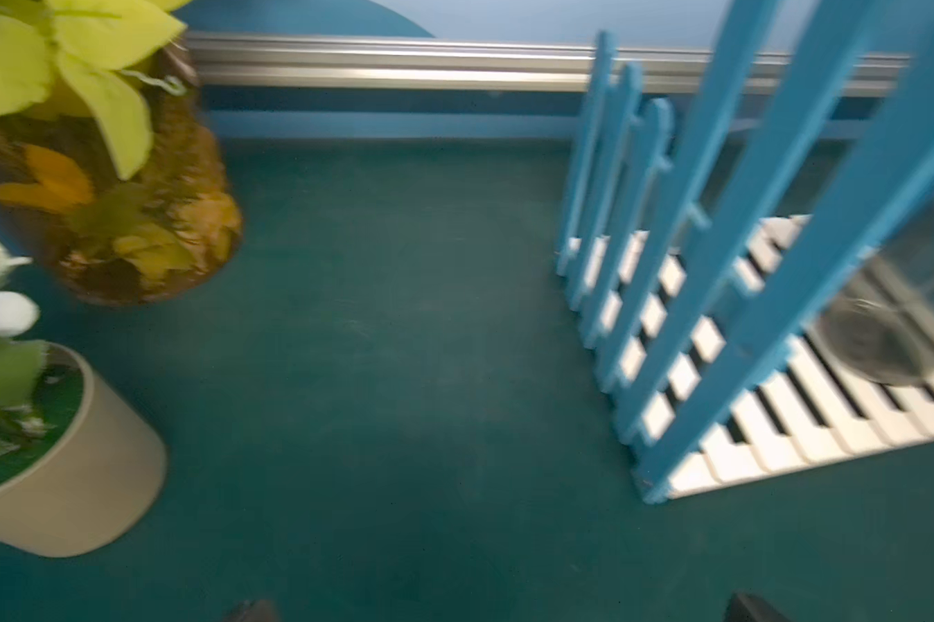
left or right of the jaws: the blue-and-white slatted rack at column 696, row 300 right
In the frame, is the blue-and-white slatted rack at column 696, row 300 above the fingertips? yes
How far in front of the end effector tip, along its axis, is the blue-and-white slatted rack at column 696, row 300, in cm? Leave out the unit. 11.9
